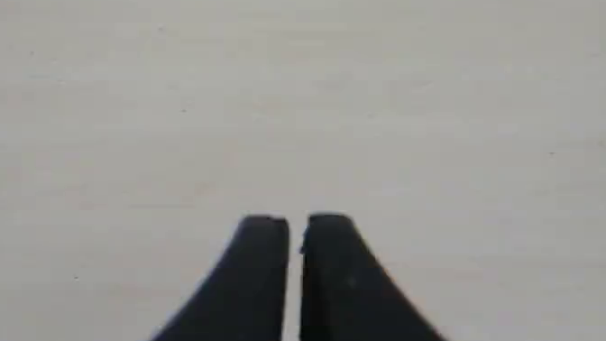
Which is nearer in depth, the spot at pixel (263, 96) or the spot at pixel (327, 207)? spot at pixel (327, 207)
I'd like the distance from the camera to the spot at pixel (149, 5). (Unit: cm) 56.0
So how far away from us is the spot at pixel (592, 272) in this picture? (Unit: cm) 37.2
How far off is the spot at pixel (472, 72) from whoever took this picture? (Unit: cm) 50.8
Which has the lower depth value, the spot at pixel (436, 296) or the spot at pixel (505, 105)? spot at pixel (436, 296)
